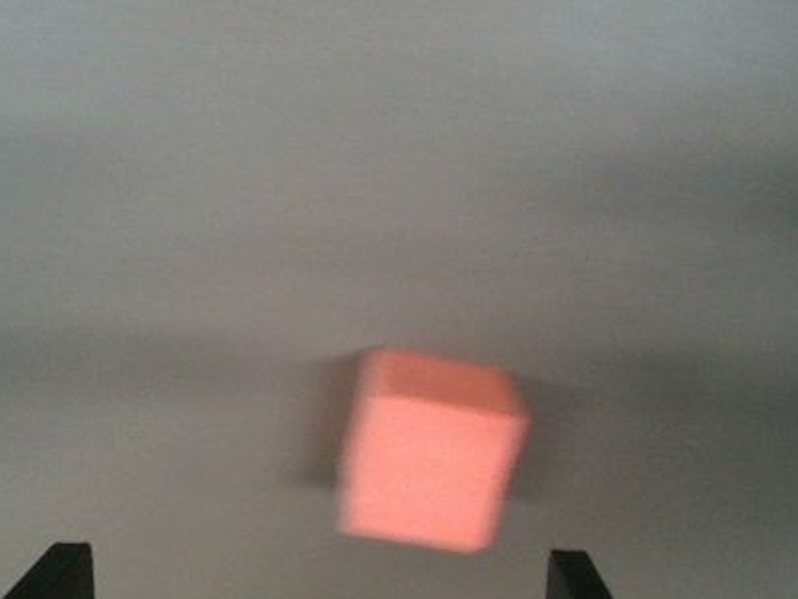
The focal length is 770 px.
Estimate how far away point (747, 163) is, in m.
0.339
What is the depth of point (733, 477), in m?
0.379
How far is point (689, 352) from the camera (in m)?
0.362
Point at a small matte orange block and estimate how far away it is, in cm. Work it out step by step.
Pixel: (435, 433)
Edge pixels: (414, 542), (449, 360)
Span in pixels = sqrt((449 - 414)^2 + (542 - 360)^2) = 185 px
Physical span ≈ 8.1 cm
Depth = focal length * physical span / span in pixels = 770 * 8.1 / 185 = 33.7 cm
